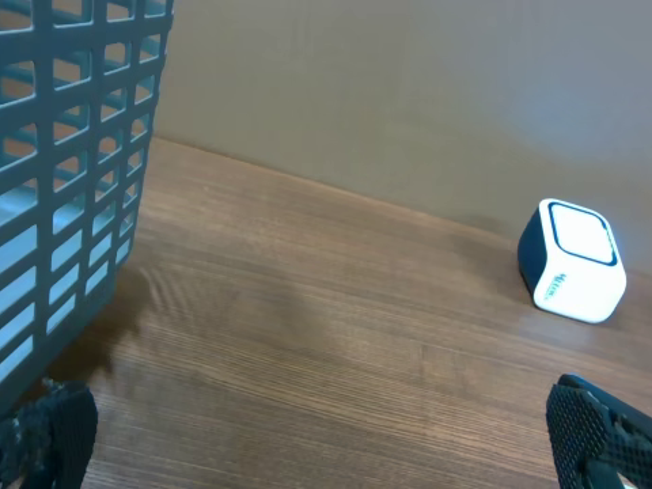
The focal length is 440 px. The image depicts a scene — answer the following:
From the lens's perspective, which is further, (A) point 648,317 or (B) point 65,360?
(A) point 648,317

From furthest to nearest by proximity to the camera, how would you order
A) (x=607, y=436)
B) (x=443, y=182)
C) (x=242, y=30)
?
(x=443, y=182), (x=242, y=30), (x=607, y=436)

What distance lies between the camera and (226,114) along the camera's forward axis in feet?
1.96

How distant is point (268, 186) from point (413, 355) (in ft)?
0.99

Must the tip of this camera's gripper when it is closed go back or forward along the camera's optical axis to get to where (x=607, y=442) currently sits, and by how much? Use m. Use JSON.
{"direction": "back", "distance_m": 0.021}

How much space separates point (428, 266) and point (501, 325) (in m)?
0.10

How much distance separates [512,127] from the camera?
0.56m

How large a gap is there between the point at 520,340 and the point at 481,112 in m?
0.29

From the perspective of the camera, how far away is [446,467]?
0.930 ft

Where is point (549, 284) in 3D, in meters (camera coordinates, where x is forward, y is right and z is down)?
(0.465, 0.237, 0.042)

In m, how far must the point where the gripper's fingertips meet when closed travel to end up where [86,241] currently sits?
0.20

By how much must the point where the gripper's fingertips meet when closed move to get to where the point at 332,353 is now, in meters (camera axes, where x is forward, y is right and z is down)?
(0.251, 0.006, 0.052)

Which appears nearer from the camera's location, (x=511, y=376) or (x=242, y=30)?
(x=511, y=376)

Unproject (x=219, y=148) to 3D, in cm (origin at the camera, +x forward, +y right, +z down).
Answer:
(62.2, -15.0, -13.5)

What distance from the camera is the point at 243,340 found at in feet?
1.10

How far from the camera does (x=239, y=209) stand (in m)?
0.50

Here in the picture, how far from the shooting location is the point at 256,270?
41.2 centimetres

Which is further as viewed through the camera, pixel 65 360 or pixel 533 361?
pixel 533 361

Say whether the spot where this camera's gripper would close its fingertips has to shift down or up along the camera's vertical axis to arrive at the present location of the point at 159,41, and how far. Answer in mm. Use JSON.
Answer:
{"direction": "up", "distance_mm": 153}

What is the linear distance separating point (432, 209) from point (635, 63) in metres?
0.29

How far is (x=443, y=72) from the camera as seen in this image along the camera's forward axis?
53.6 cm

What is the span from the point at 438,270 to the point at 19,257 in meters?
0.40

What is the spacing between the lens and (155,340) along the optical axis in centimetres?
31.4

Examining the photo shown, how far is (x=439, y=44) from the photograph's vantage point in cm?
52.1

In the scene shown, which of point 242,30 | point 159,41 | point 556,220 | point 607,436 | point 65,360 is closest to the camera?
point 607,436

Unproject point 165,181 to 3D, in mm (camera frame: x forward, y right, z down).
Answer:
(514, -188, -74)

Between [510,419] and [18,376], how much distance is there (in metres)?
0.33
